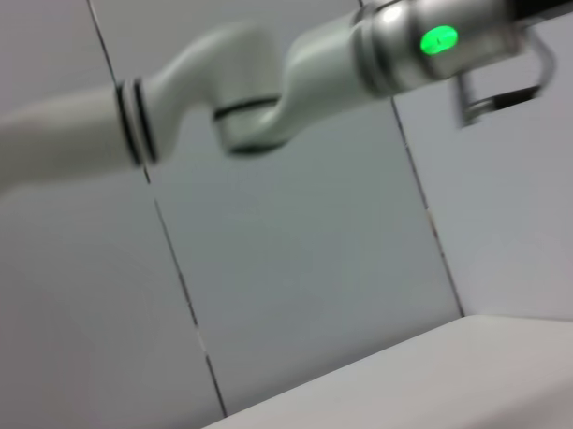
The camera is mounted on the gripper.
[request] How far away does the spot at (298, 19) sit from the point where this was shot?
[reply] From where the picture was taken, the spot at (298, 19) is about 842 mm away.
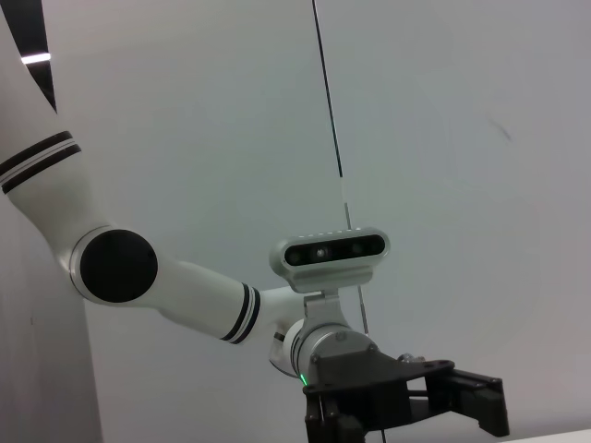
[request] How far away does the spot at (577, 38) sit from the point where this was shot?
[reply] From where the picture was taken, the spot at (577, 38) is about 758 mm away.
